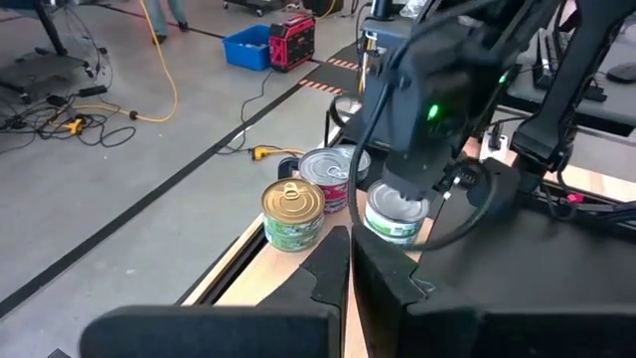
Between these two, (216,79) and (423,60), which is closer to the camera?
(423,60)

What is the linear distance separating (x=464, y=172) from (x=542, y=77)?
2.349 feet

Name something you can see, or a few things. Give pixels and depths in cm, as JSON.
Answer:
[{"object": "gold-lidded tin", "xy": [293, 213], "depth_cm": 41.5}, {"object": "red-labelled tin", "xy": [333, 176], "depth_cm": 47.5}]

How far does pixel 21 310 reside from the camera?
47.62 inches

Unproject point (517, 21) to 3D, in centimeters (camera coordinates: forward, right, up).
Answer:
(20.6, 12.7, 10.4)

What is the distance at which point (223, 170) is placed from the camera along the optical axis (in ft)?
5.986

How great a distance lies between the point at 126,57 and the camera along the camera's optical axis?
9.366ft

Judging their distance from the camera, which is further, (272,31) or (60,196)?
(272,31)

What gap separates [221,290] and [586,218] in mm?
621

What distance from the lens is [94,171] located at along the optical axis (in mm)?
1785

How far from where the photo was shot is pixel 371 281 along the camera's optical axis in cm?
7.9

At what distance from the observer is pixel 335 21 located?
3.716 metres

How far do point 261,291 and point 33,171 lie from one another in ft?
6.739

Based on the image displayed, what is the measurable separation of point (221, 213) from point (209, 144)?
23.17 inches

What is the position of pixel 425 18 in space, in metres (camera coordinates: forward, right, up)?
(0.246, 0.081, 0.126)

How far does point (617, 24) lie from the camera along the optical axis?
37.5cm

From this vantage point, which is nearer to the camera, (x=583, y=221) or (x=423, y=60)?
(x=423, y=60)

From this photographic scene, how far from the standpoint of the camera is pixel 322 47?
317.3 cm
